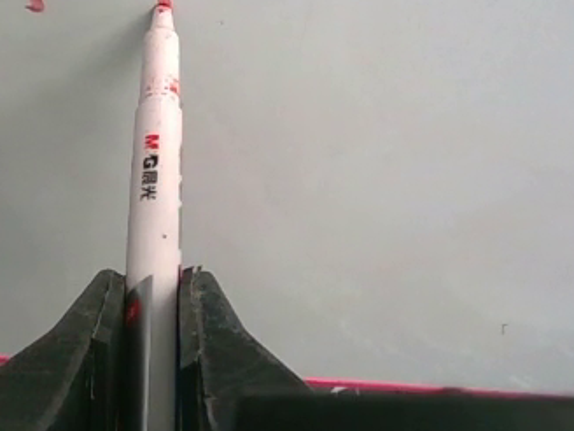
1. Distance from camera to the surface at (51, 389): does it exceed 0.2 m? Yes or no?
no
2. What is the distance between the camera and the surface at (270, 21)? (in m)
0.179 m
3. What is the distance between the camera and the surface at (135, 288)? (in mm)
134 mm
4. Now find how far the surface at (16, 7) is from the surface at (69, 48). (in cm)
1.6 cm
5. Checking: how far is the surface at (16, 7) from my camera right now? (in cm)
16.5 cm
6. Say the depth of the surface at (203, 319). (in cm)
11.5 cm
